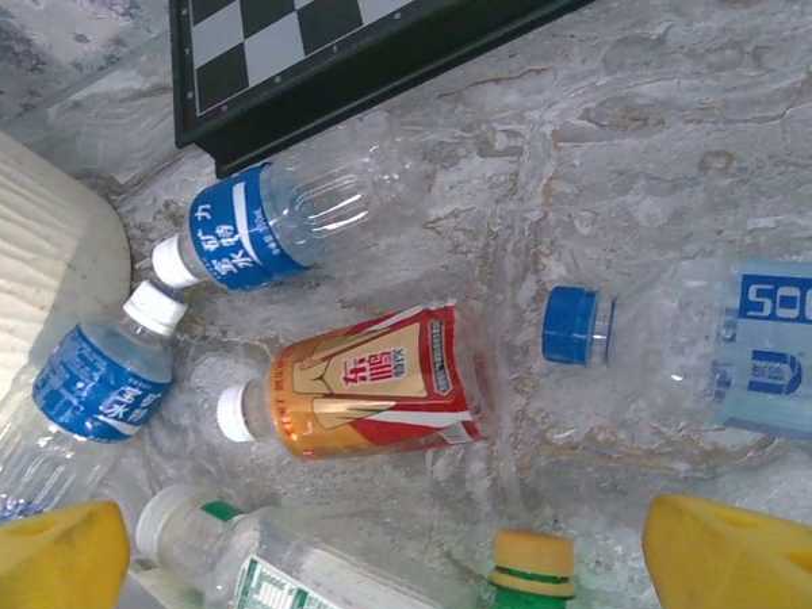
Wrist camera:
**Does a tool sliding straight from the orange bottle located at column 372, row 393 to the blue-capped bottle located at column 745, row 345 move toward the image's right edge?
A) no
B) yes**
B)

**If the camera were rotated 180 degrees about its viewing axis, would the green bottle located at column 528, row 596 appear to the right of the gripper?
A) yes
B) no**
B)

**A stop to keep the green bottle located at column 528, row 596 from being shoved away by the gripper should go on which side of the green bottle located at column 528, row 596, right or left, in the camera's view?
A) right
B) left**
A)

**With y measured upward from the image's bottom edge, is the y of the orange bottle located at column 372, row 393 greater than the y of the green bottle located at column 528, row 596?
A) no
B) yes**
B)

**If the aim is to nudge the blue-capped bottle located at column 745, row 345 so it ends up further from the orange bottle located at column 372, row 393, should the gripper contact the blue-capped bottle located at column 745, row 345 on its left or right side from the camera's perspective?
A) left
B) right**
A)

